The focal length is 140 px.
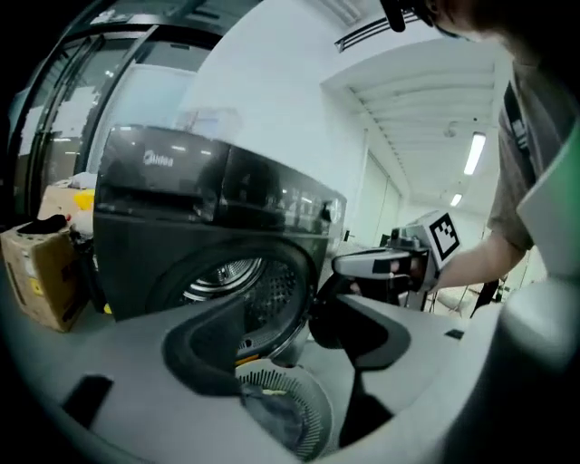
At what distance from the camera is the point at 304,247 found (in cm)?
33.1

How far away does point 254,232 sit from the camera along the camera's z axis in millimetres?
240

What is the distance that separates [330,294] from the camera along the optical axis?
0.392 metres

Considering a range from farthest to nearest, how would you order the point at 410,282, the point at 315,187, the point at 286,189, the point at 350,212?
the point at 350,212 → the point at 315,187 → the point at 286,189 → the point at 410,282

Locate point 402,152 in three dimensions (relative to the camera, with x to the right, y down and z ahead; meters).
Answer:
(2.479, -1.753, 2.285)

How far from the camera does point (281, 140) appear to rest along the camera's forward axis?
1.086m

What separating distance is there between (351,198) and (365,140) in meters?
1.070

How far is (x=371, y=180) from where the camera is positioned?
252.9 cm

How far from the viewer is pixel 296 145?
1.186m

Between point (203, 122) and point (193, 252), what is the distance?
25.0 centimetres

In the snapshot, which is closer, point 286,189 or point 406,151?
point 286,189

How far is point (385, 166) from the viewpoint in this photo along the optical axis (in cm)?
274.0

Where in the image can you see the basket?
(312, 408)

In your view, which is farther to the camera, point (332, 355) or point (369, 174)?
point (369, 174)

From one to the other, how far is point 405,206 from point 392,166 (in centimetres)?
245.1

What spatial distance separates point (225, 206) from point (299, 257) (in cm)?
22.8

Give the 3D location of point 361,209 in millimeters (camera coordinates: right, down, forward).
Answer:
(1366, -423, 2486)

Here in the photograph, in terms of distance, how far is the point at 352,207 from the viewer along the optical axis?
201.5 centimetres
